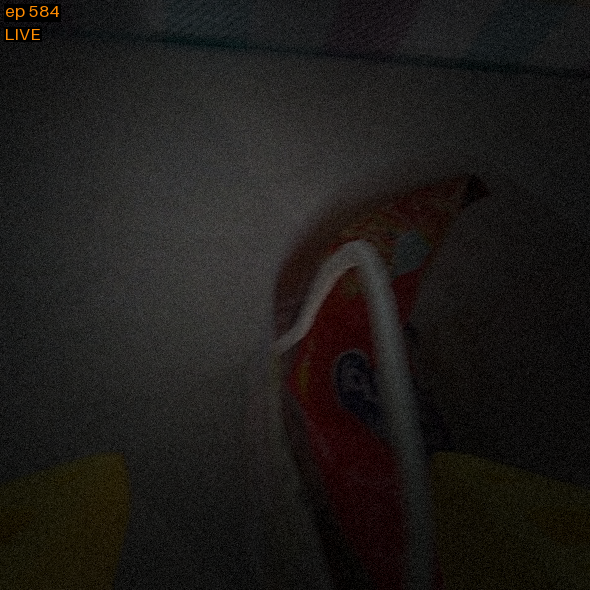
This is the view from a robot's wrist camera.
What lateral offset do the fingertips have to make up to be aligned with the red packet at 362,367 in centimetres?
right 4.0

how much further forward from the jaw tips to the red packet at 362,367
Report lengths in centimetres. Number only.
11.7

